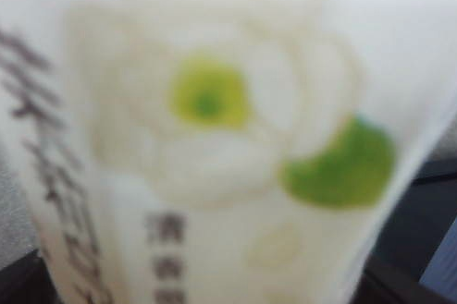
Could you work out the full three-part move from my fingertips to the bottle @ (207, 159)? Give it in m. Answer in JSON. Positive means right and down and forward.
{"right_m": 0.004, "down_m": -0.004, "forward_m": 0.063}

